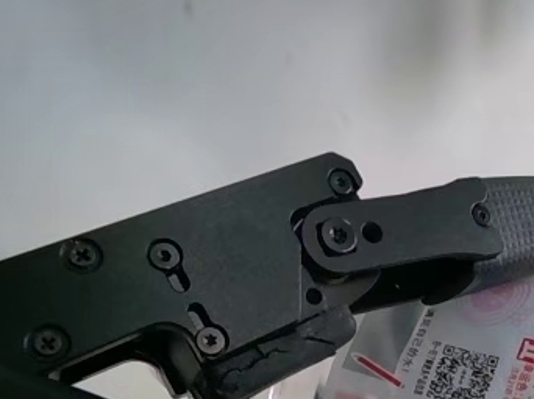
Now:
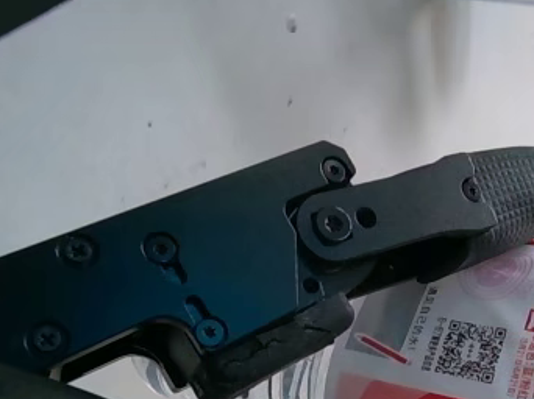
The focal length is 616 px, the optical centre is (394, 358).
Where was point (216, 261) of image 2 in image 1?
moved
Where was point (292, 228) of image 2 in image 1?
moved
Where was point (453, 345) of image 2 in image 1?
moved
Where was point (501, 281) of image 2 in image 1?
moved
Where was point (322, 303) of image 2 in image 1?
moved
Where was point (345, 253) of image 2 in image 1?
moved
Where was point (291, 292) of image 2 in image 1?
moved
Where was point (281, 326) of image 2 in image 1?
on the gripper
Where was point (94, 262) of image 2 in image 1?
on the gripper
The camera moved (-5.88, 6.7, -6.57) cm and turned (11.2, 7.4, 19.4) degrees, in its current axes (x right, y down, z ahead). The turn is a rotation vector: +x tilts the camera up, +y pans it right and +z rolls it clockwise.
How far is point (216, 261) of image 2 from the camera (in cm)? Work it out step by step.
Same point in image 1: it moved, so can't triangulate
Depth ≈ 7.8 cm
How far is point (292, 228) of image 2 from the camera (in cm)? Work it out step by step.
Same point in image 1: it moved, so can't triangulate
Depth ≈ 8.3 cm
